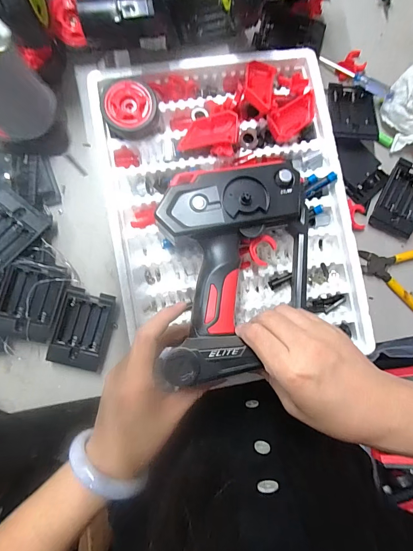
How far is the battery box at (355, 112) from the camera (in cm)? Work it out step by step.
Opposite edges: (352, 85), (352, 139)
Actual size ~ 6.5 cm
Size in pixels = 139 - 85 = 54 px
Focal length ~ 320 px
Depth = focal length * actual size / size in pixels = 320 * 6.5 / 54 = 38.5 cm
